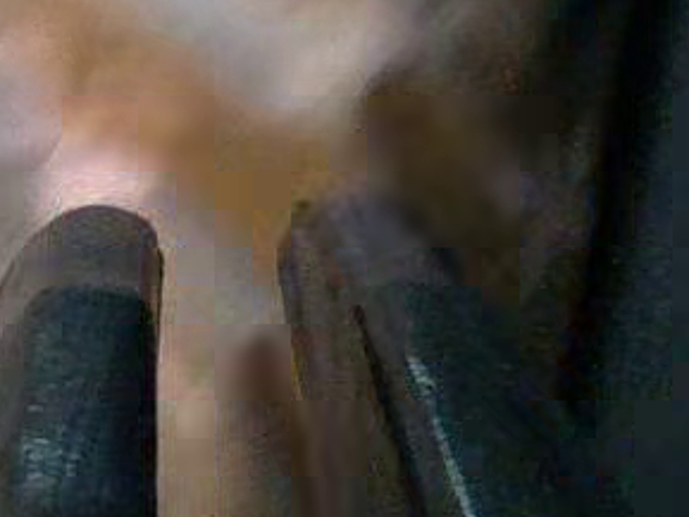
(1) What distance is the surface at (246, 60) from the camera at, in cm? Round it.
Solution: 19 cm
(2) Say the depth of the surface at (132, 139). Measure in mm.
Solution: 182 mm
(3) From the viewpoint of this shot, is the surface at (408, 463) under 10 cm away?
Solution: yes
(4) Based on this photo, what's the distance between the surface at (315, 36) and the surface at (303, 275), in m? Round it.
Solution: 0.12 m
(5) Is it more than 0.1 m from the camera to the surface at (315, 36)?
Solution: yes
